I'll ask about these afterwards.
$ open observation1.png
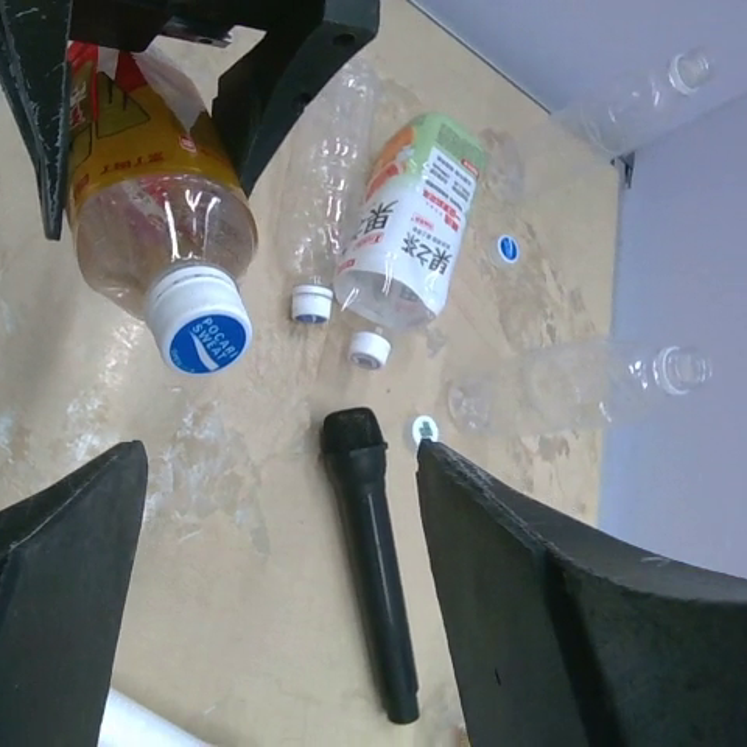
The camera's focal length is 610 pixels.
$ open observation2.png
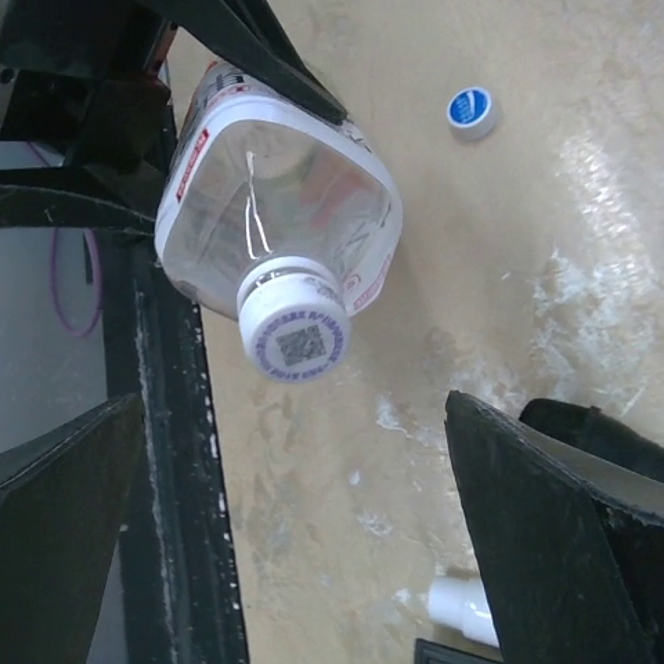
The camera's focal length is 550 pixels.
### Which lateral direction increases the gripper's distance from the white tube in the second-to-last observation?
right

